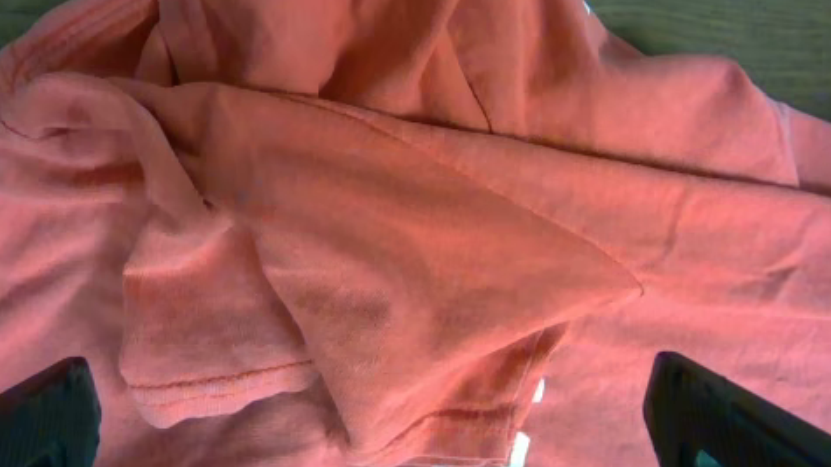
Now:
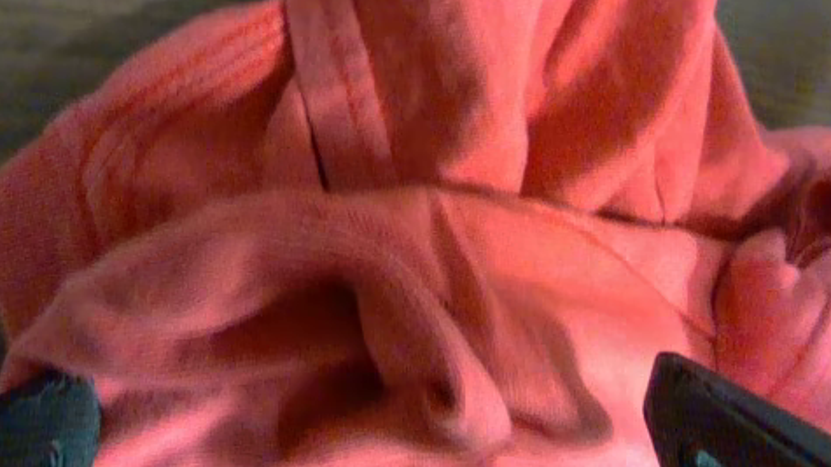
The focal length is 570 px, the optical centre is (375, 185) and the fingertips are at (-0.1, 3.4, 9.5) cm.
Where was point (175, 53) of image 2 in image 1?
[75, 10]
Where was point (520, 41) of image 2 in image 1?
out of view
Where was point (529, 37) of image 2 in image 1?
out of view
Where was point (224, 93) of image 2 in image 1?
[111, 33]
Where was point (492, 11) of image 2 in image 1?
out of view
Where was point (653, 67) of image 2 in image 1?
[426, 1]
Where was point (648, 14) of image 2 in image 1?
out of view
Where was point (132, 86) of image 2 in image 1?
[45, 32]
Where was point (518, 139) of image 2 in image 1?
[302, 56]
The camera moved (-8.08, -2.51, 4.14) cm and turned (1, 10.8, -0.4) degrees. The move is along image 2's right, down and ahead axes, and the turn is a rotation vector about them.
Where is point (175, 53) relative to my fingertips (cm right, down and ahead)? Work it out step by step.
Same point in image 1: (75, 10)
Lens distortion: small
Corrected for the turn = (75, 10) rotated by (-1, -10.8, 0.4) degrees = (-76, -4)
Shift in x = -76 - 175 = -251 px
Pixels from centre = -76 - 375 = -451 px
Depth = (focal length · move right - pixels from centre · move ahead) / shift = (570 · (-8.08) - (-451) · 4.14) / (-251) = (-4605.6 - (-1867.14)) / (-251) = -2738.46 / (-251) = 10.9 cm
Right of the camera = (x - centre x) · depth / focal length = (175 - 375) · 10.9 / 570 = -3.8 cm
Down from the camera = (y - centre y) · depth / focal length = (53 - 185) · 10.9 / 570 = -2.5 cm
From the fingertips = (right, down, depth) - fingertips = (-3.8, -2.5, 10.9) - (-0.1, 3.4, 9.5) = (-3.7, -5.9, 1.4) cm
If I closed now, would that point be between the fingertips? no
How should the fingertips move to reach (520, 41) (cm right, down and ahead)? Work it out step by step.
Same point in image 1: out of view, so can't triangulate
Estimated depth ≈ 11.0 cm
Right of the camera = (x - centre x) · depth / focal length = (520 - 375) · 11.0 / 570 = 2.8 cm
Down from the camera = (y - centre y) · depth / focal length = (41 - 185) · 11.0 / 570 = -2.8 cm
From the fingertips = (right, down, depth) - fingertips = (2.8, -2.8, 11.0) - (-0.1, 3.4, 9.5) = (2.9, -6.2, 1.5) cm
If I closed now, would that point be between the fingertips? no
